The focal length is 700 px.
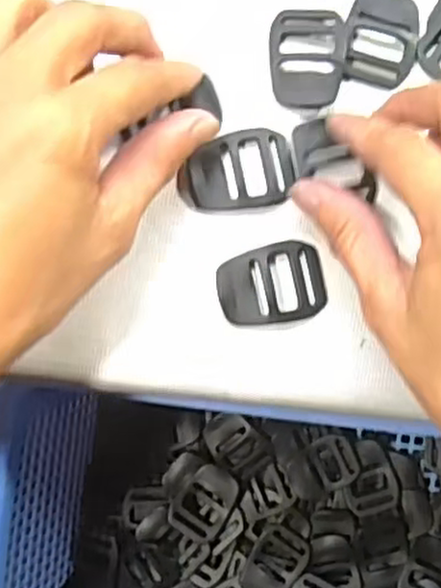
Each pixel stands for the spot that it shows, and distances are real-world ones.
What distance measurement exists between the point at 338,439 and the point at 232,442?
58 millimetres

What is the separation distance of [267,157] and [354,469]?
200mm

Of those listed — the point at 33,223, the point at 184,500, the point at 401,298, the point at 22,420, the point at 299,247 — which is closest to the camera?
the point at 33,223

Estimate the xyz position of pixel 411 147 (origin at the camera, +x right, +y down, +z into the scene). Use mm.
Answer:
(59, -46, 213)

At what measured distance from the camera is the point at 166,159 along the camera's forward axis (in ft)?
0.745

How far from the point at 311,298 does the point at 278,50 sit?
0.094 metres

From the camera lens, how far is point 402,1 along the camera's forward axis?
0.262 meters

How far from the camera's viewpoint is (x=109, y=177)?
22.1 cm

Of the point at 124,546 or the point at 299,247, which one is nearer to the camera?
the point at 299,247

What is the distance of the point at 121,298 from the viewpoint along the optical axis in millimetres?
259

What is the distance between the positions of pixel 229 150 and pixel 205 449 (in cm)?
19.3

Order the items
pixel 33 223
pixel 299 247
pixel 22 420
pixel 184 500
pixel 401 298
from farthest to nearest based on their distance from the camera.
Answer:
pixel 184 500, pixel 22 420, pixel 299 247, pixel 401 298, pixel 33 223

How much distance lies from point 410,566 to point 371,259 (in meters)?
0.232

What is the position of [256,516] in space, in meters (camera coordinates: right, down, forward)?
(0.020, 0.121, 0.390)

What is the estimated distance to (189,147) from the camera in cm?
23.2

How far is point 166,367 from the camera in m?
0.259

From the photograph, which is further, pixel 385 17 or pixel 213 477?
pixel 213 477

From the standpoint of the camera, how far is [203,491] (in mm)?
389

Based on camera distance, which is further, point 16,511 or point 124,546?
point 124,546

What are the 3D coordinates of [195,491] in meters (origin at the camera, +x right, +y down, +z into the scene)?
(-0.013, 0.106, 0.388)

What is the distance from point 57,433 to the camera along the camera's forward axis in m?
0.360

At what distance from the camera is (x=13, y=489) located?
326mm

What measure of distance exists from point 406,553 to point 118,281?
9.48 inches
